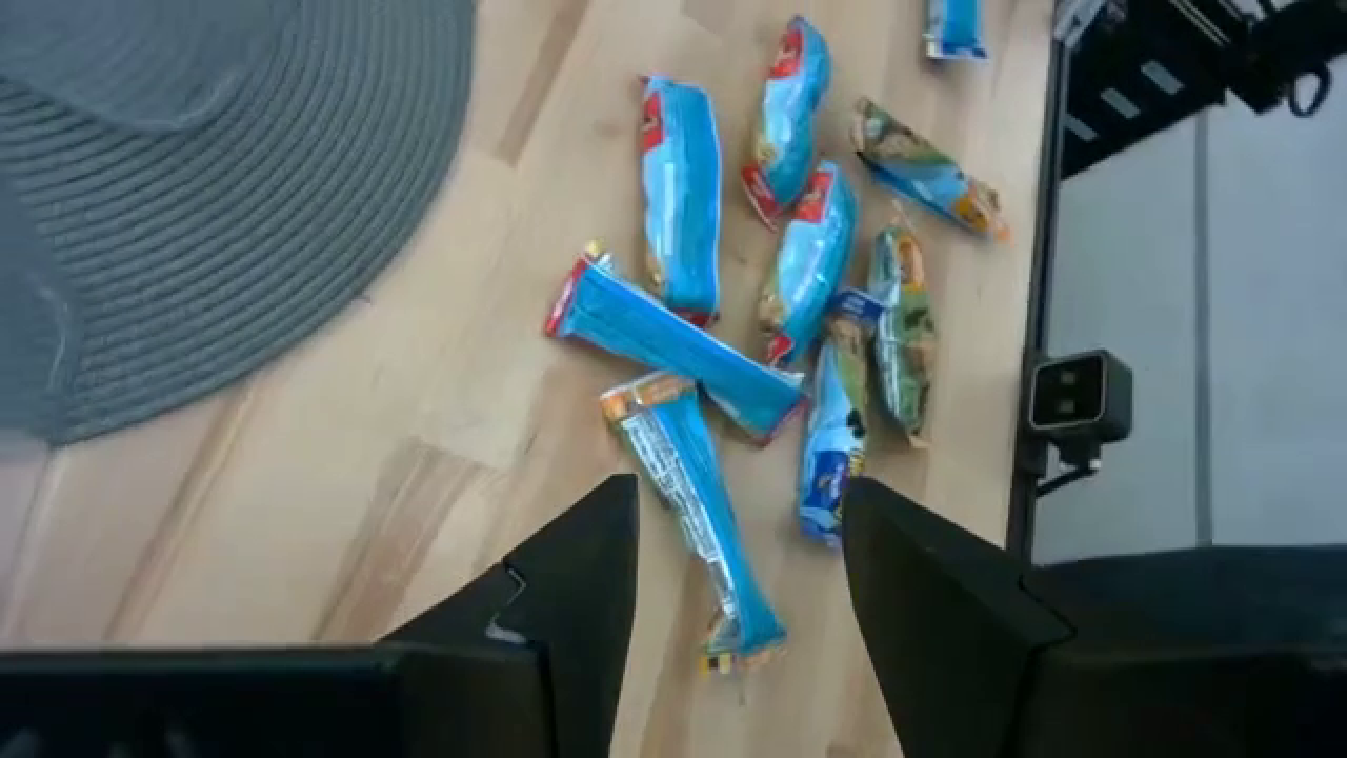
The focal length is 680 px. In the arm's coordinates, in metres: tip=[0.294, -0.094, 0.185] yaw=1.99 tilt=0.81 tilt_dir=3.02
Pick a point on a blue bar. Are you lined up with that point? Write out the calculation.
Blue bar: at (695, 495)
Going straight down, the gripper lands at: (486, 565)
Offset right in the image ≈ 0.076 m
Offset up in the image ≈ 0.028 m
Image right, in the arm's axes = (cos(yaw), sin(yaw)) = (cos(1.99), sin(1.99)) = (-0.407, 0.913)
Image up, in the arm's axes = (-sin(yaw), cos(yaw)) = (-0.913, -0.407)
Move = offset right × image right + offset up × image up = 0.076 × (-0.407, 0.913) + 0.028 × (-0.913, -0.407) = (-0.056, 0.058) m
Target = tip + move = (0.294, -0.094) + (-0.056, 0.058) = (0.238, -0.036) m
Length of the move = √((-0.056)² + 0.058²) = 0.081 m
Lined up (within 0.02 m)? 0.081 ≥ 0.02, so no
